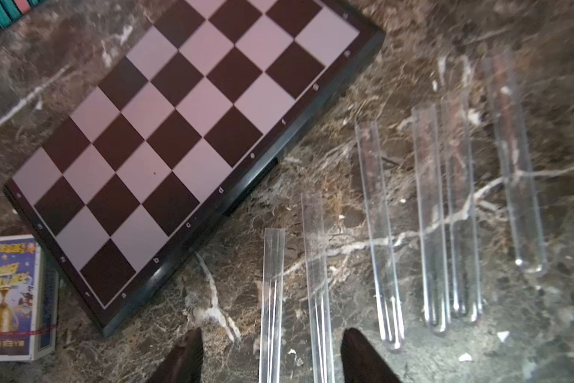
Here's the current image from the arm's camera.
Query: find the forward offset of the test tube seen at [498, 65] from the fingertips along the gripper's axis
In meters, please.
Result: 0.151 m
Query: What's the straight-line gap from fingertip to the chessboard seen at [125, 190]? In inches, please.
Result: 5.8 in
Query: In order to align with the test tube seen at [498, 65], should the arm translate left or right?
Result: Right
